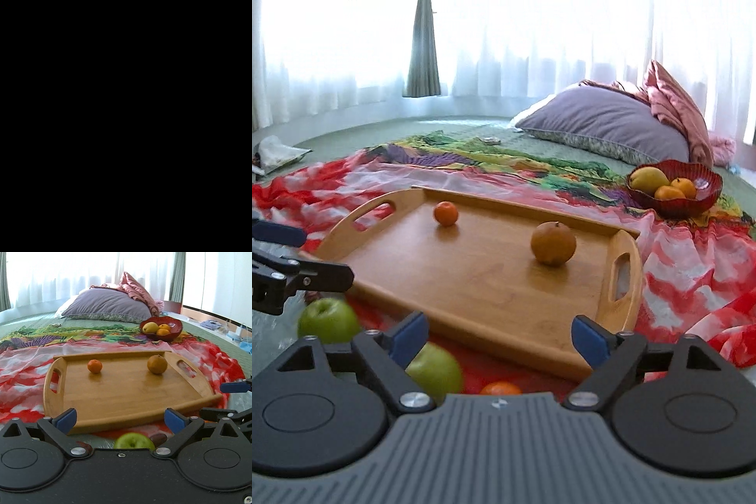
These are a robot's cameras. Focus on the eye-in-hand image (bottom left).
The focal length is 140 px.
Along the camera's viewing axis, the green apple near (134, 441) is 16.1cm out.
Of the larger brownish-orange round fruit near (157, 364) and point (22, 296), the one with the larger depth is point (22, 296).
